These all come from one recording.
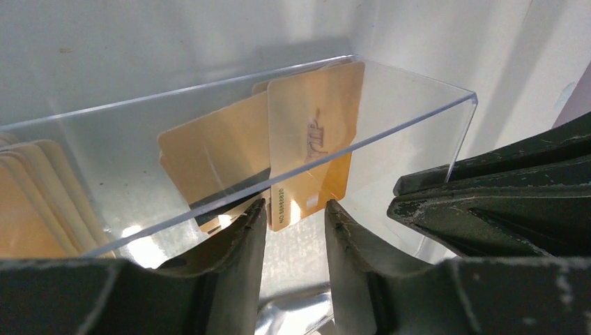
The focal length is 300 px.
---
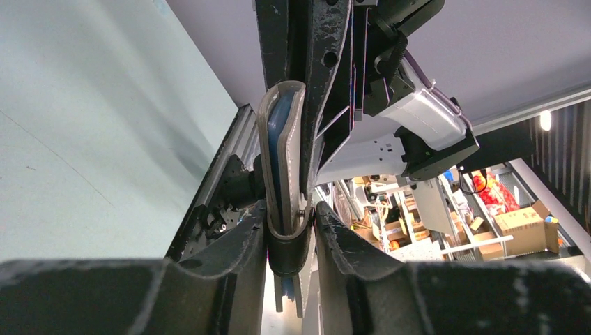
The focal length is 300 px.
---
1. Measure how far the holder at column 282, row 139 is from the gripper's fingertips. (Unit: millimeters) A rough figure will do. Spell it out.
forty-nine millimetres
